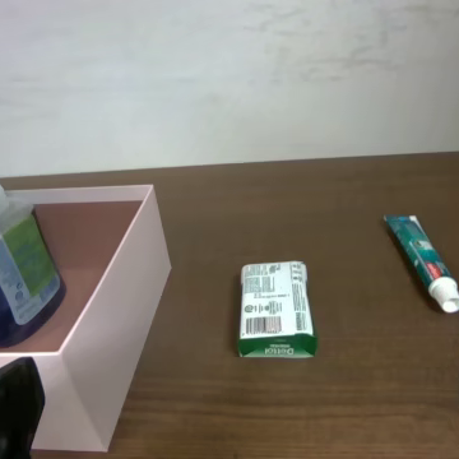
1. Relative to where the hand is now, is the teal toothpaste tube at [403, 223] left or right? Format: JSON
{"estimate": "right"}
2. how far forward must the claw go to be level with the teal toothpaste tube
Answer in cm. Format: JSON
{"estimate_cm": 31.4}
